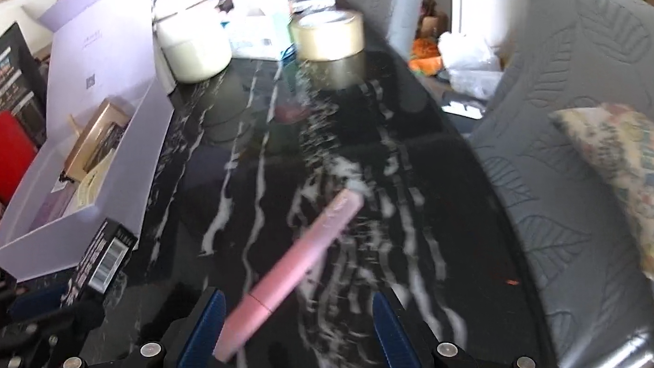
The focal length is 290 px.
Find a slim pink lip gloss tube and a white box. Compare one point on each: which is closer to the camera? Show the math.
Slim pink lip gloss tube: pixel (272, 289), depth ≈ 15.5 cm
White box: pixel (100, 23), depth ≈ 29.3 cm
Comparison: 15.5 < 29.3
Closer: slim pink lip gloss tube
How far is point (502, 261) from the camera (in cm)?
14.7
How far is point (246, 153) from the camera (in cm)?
25.3
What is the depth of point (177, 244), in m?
0.205
